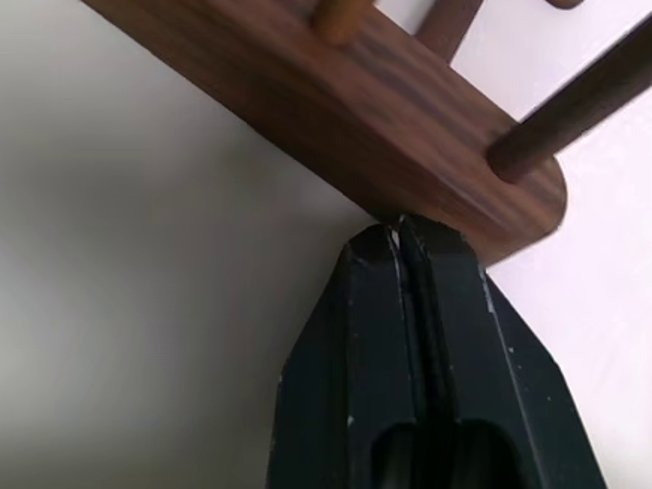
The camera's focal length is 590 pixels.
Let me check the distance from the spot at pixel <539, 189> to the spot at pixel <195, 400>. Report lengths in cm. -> Straight line: 6.3 centimetres.
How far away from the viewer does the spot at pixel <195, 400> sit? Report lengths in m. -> Depth: 0.084 metres.
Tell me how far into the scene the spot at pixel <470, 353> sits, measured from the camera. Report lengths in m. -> The spot at pixel <470, 353> sits about 0.064 metres away.
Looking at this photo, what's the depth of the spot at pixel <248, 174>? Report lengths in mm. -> It's 99 millimetres away.
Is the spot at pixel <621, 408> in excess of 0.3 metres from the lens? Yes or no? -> no
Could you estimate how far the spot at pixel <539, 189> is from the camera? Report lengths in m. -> Somewhere near 0.096 metres.
